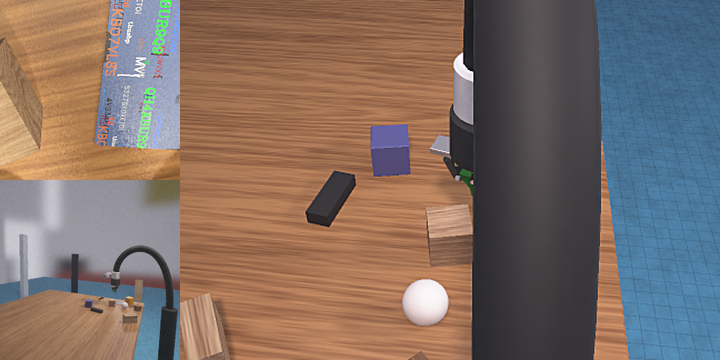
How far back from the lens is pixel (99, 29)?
Maybe 17.9cm.

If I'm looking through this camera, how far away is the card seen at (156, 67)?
Approximately 18.9cm.

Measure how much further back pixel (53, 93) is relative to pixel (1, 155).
Close to 3.8cm.

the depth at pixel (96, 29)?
That's 17.9cm.

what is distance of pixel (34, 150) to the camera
About 15.2cm.

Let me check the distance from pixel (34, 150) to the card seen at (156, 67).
7.8cm or so.

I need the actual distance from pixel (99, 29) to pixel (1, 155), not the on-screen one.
Around 7.8cm, point to point.

